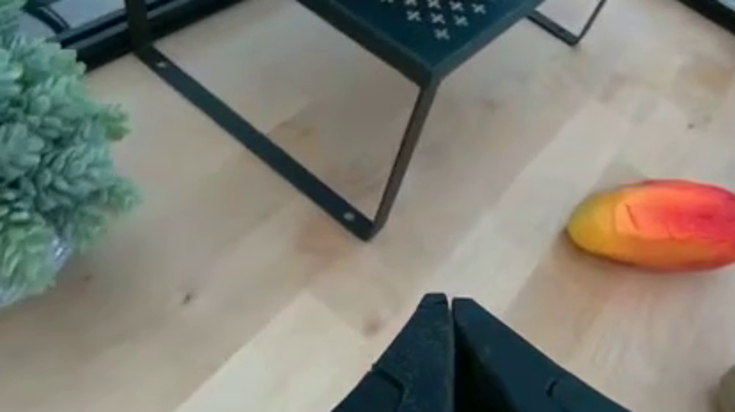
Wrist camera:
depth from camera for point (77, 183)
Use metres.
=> 0.215 metres
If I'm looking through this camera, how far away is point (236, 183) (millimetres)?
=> 348 millimetres
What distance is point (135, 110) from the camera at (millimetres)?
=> 366 millimetres
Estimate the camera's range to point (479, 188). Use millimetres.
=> 385 millimetres
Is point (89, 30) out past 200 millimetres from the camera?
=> yes
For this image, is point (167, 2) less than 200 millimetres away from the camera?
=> no
